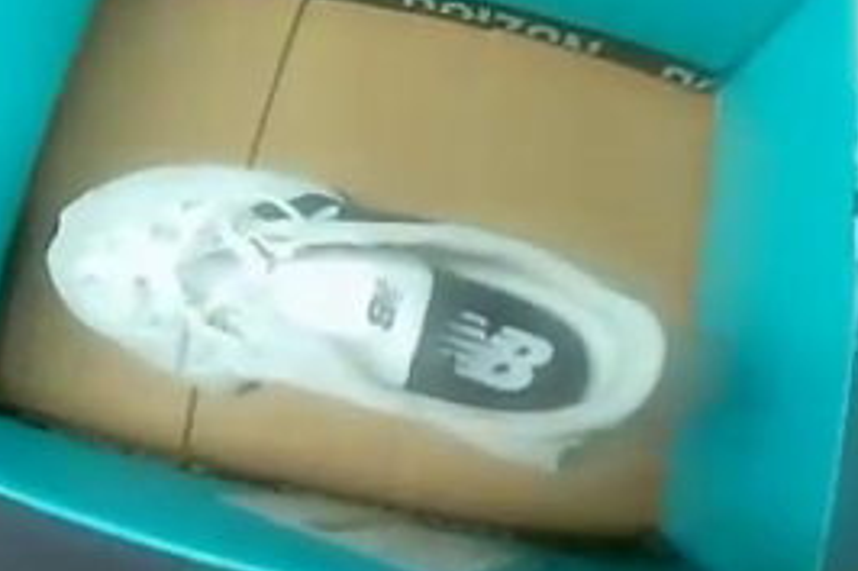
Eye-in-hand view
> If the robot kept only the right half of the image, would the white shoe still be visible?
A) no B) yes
A
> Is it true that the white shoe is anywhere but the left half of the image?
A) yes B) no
B
